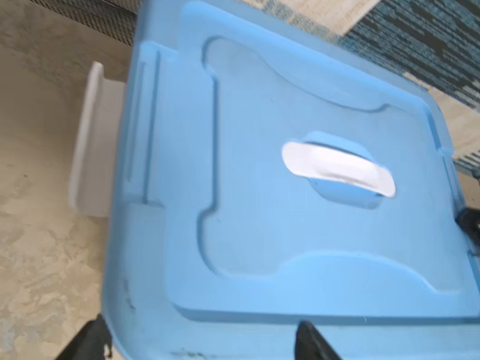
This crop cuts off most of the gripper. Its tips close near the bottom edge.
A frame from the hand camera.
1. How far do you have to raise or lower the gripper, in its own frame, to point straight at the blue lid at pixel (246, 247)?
For the arm to point straight at the blue lid at pixel (246, 247), its up/down shift in gripper coordinates is 0.029 m down.
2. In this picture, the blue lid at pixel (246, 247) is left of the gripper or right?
The lateral correction needed for the blue lid at pixel (246, 247) is to the right.
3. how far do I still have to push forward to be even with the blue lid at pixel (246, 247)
Projected onto the approach axis, the distance from the fingertips to the blue lid at pixel (246, 247) comes to 0.074 m.
